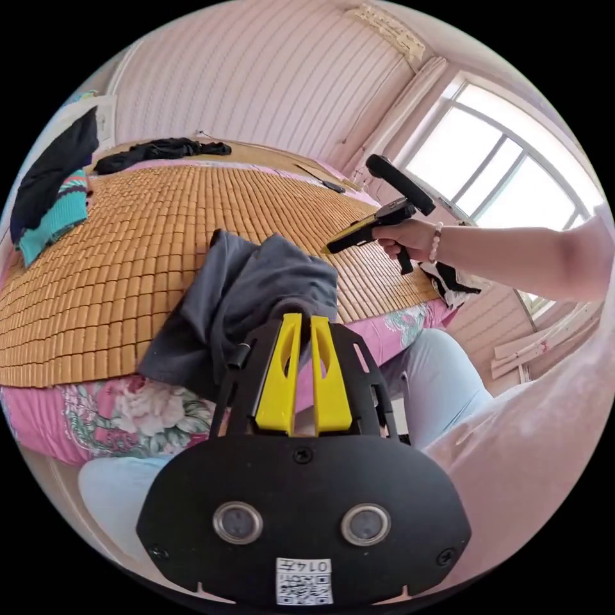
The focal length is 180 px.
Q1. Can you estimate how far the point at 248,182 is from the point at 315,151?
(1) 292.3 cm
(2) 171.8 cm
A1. (2) 171.8 cm

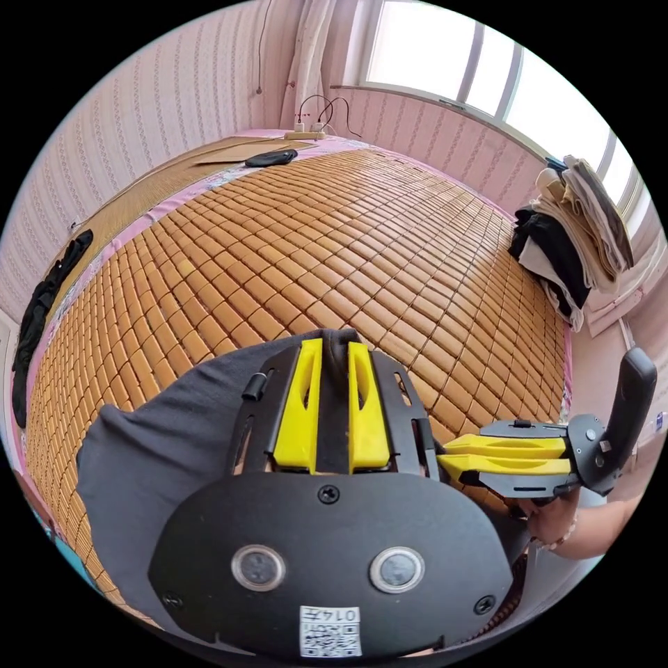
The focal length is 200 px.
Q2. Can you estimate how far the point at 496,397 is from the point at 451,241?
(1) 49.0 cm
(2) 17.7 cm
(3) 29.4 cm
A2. (3) 29.4 cm

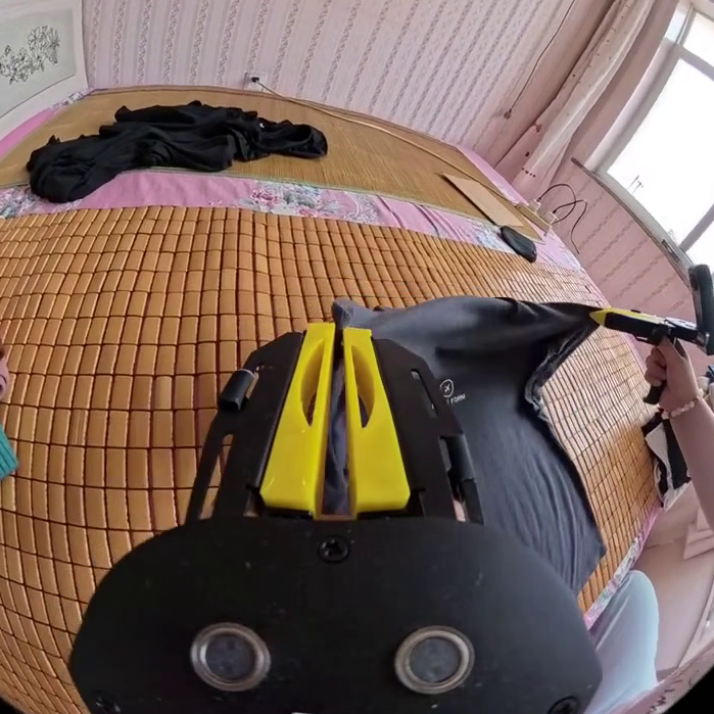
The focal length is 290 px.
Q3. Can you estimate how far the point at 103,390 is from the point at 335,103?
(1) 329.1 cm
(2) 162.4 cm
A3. (2) 162.4 cm

